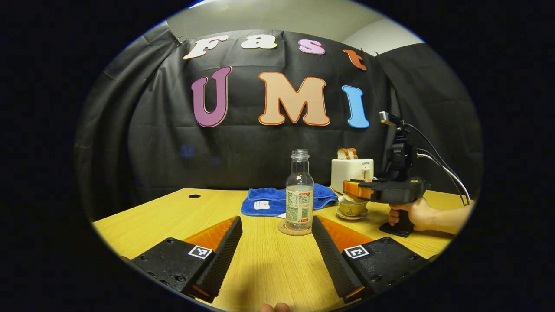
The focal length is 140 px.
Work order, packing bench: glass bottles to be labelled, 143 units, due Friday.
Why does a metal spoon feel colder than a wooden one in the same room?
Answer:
Metal conducts heat away from your hand faster than wood does.
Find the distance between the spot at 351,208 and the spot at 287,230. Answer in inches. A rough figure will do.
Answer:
Estimated: 6 inches.
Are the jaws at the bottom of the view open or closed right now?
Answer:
The gripper's jaws are open.
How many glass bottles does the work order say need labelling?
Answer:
The work order calls for 143 units to be labelled.
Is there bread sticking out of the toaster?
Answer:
Yes, there is.
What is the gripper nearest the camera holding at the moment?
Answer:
Nothing
